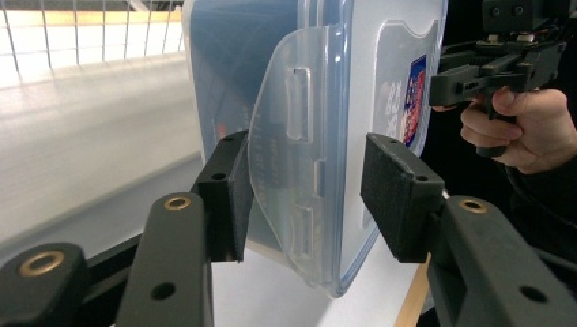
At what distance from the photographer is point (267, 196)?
13.2 centimetres

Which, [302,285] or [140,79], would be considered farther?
[140,79]

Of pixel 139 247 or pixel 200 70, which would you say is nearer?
pixel 139 247

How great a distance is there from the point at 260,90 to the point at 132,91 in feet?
0.864

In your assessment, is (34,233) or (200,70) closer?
(200,70)

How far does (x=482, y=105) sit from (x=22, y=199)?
1.253ft

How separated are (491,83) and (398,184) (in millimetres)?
179

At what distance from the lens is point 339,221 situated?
12.3cm

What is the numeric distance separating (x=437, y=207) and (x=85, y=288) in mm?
87

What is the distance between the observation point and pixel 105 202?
246 mm

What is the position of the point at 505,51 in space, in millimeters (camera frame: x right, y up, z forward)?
(174, 90, 235)

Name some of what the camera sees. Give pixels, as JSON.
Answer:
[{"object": "clear lid latch", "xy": [293, 157]}]

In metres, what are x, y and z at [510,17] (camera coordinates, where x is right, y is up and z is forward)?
(0.179, 0.118, 0.236)

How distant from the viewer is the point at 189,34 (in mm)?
134

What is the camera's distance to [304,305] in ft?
0.892

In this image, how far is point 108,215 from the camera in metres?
0.242

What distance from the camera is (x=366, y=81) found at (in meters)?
0.138

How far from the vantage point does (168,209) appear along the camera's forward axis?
0.243 ft
